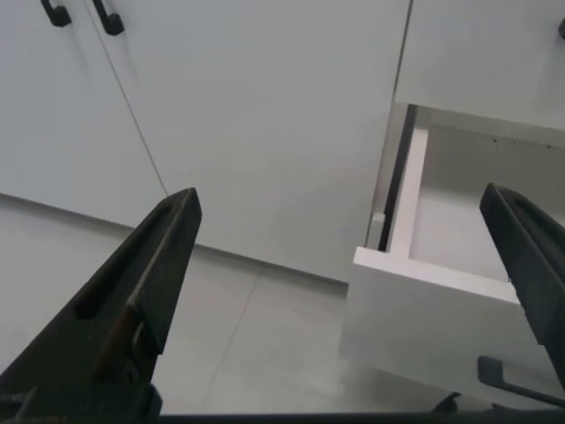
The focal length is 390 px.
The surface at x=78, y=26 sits 19 inches from the camera.
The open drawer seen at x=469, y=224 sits 20 inches from the camera.
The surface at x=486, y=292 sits 11 inches from the camera.
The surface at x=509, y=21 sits 12 inches from the camera.
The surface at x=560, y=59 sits 12 inches from the camera.
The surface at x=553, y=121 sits 14 inches from the camera.
